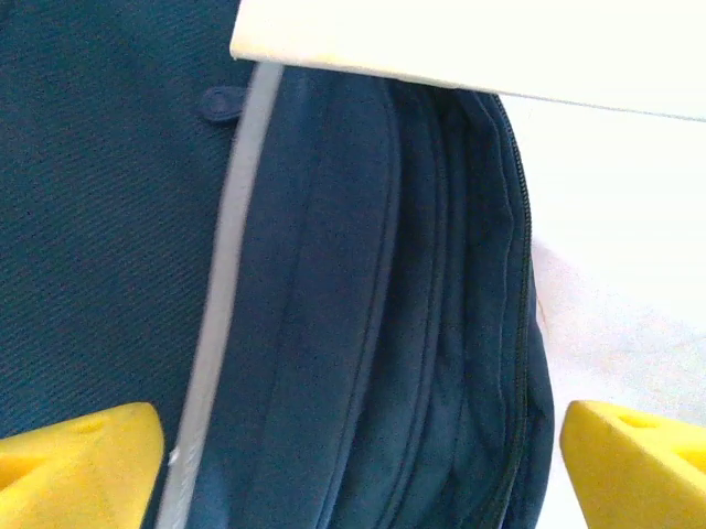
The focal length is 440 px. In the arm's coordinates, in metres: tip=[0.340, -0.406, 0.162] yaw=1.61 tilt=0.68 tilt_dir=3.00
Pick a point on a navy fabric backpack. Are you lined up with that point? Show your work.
Navy fabric backpack: at (383, 399)
Spot straight below the gripper: (339, 396)
Error right in the picture ~ 0.019 m
Error up in the picture ~ -0.003 m
Picture right, in the arm's axes = (cos(yaw), sin(yaw)) = (cos(1.61), sin(1.61)) = (-0.039, 0.999)
Picture up, in the arm's axes = (-sin(yaw), cos(yaw)) = (-0.999, -0.039)
Move = error right * picture right + error up * picture up = 0.019 * (-0.039, 0.999) + (-0.003) * (-0.999, -0.039) = (0.002, 0.019) m
Goal = tip + move = (0.340, -0.406) + (0.002, 0.019) = (0.342, -0.387) m
Distance to move = sqrt(0.002**2 + 0.019**2) = 0.019 m
Lined up (within 0.02 m)? 0.019 < 0.02, so yes
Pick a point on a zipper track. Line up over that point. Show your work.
Zipper track: at (521, 405)
Spot straight below the gripper: (339, 396)
Error right in the picture ~ 0.067 m
Error up in the picture ~ -0.005 m
Picture right, in the arm's axes = (cos(yaw), sin(yaw)) = (cos(1.61), sin(1.61)) = (-0.039, 0.999)
Picture up, in the arm's axes = (-sin(yaw), cos(yaw)) = (-0.999, -0.039)
Move = error right * picture right + error up * picture up = 0.067 * (-0.039, 0.999) + (-0.005) * (-0.999, -0.039) = (0.002, 0.067) m
Goal = tip + move = (0.340, -0.406) + (0.002, 0.067) = (0.342, -0.339) m
Distance to move = sqrt(0.002**2 + 0.067**2) = 0.067 m
Lined up before moving (within 0.02 m)? 0.067 >= 0.02, so no
